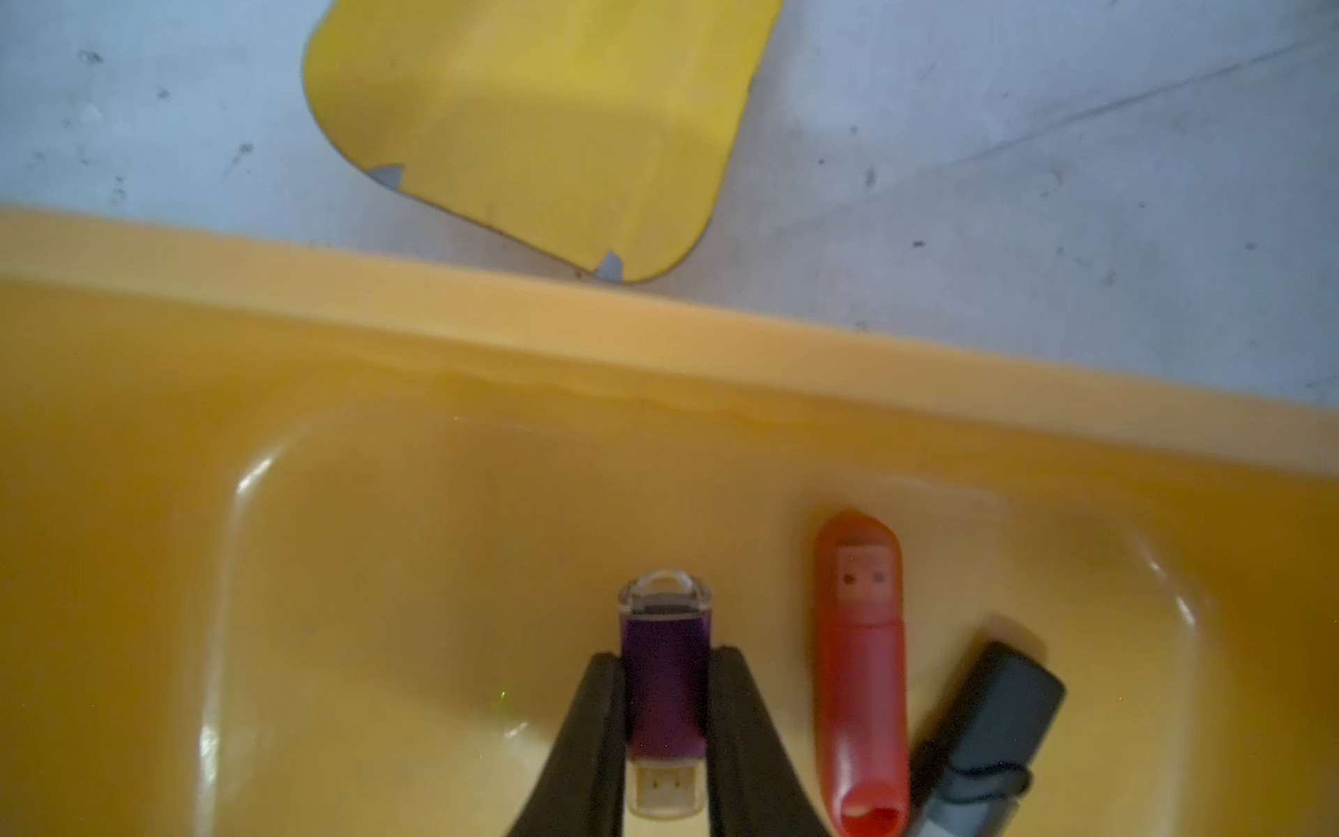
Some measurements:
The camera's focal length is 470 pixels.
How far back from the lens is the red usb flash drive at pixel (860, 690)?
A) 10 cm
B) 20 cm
A) 10 cm
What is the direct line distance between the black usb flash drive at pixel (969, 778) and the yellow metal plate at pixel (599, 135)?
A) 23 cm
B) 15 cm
B) 15 cm
